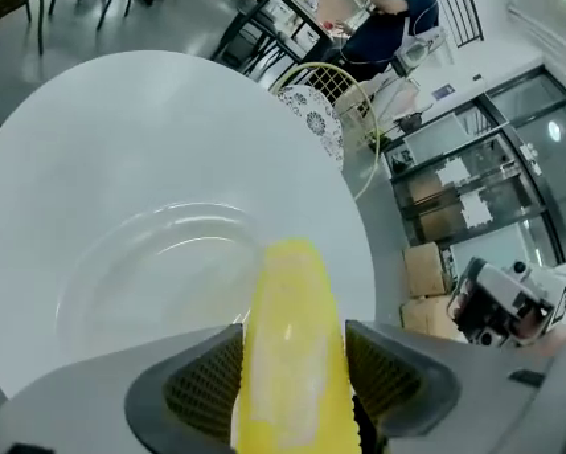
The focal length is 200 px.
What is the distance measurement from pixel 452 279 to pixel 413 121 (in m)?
3.04

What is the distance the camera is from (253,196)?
227 millimetres

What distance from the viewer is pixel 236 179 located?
218mm

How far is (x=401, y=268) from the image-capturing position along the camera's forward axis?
278.1cm

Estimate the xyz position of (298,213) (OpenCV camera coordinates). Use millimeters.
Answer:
(21, -18, 272)

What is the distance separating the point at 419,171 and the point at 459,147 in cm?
93.9

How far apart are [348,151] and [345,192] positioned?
2.77 meters

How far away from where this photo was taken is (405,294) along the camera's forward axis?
2618mm

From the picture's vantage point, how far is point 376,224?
2612 mm

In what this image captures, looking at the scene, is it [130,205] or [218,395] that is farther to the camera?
[130,205]

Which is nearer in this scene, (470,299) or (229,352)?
(229,352)

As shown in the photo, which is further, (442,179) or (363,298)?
(442,179)

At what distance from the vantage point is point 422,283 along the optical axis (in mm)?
2672

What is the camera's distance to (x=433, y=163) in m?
3.30

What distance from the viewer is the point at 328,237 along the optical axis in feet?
0.98

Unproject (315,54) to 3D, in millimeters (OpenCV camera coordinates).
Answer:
(242, -1361, 1281)

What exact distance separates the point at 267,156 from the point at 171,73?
0.544 ft

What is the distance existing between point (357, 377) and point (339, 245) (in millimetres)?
244

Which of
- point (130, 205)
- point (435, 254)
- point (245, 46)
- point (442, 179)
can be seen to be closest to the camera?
point (130, 205)

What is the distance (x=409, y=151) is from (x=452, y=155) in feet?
2.99

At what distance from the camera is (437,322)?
1.95 metres

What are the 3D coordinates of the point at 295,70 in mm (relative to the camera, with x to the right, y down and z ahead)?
(36, -508, 554)

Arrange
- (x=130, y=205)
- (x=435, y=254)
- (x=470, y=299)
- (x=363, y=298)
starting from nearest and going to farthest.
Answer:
(x=130, y=205)
(x=470, y=299)
(x=363, y=298)
(x=435, y=254)
